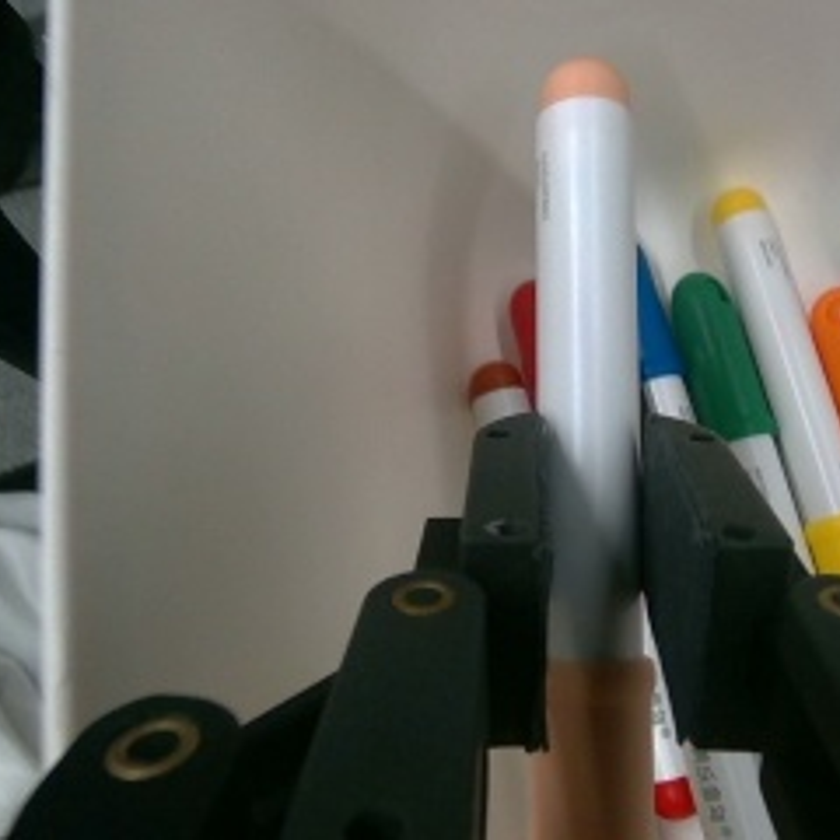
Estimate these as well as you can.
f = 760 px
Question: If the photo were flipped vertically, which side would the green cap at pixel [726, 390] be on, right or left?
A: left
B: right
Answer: B

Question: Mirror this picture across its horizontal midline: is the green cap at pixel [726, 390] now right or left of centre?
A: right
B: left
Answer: A

